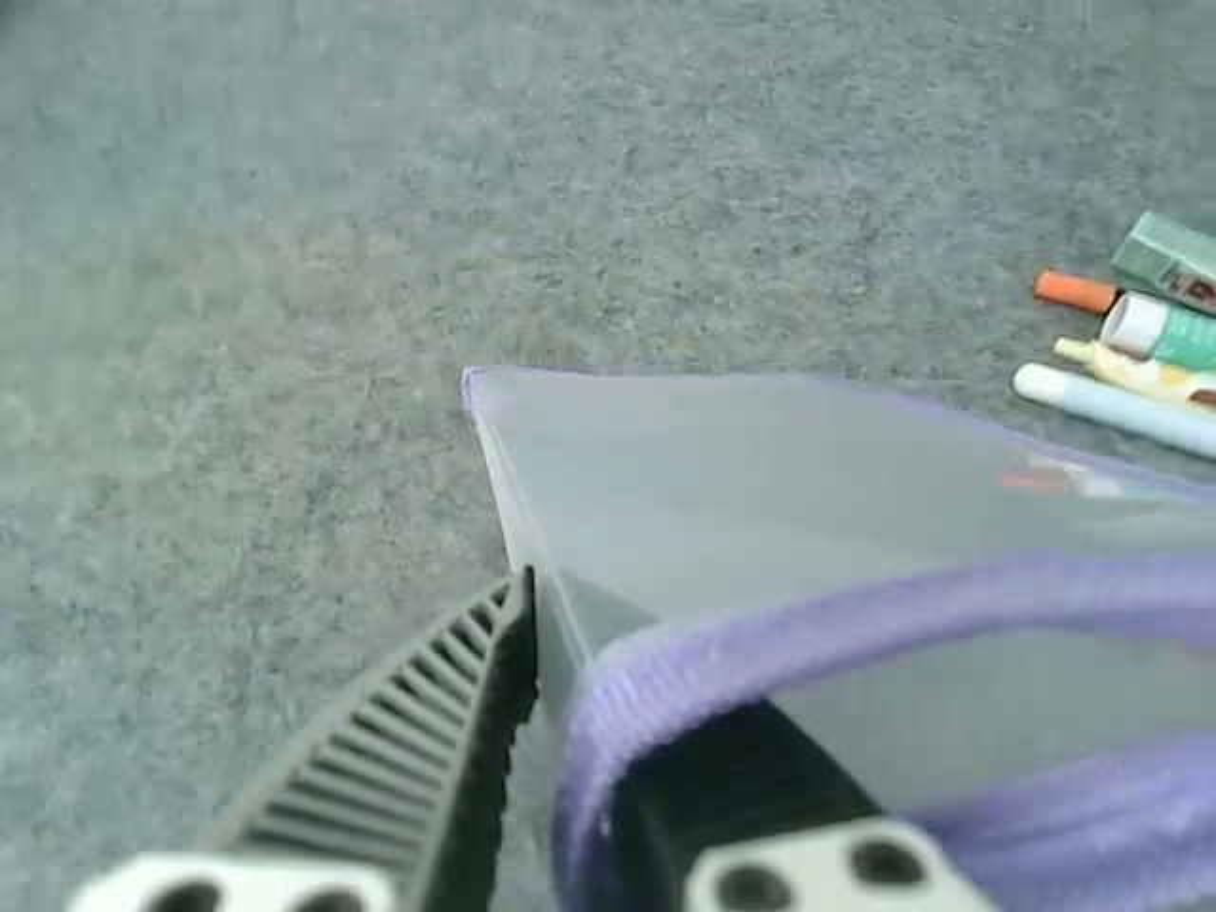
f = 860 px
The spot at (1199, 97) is 0.0 cm above the floor.
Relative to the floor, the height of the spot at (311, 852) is 16.4 cm.
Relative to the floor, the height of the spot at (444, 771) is 15.7 cm.
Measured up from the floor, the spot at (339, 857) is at 16.4 cm.
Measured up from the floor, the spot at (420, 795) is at 15.9 cm.
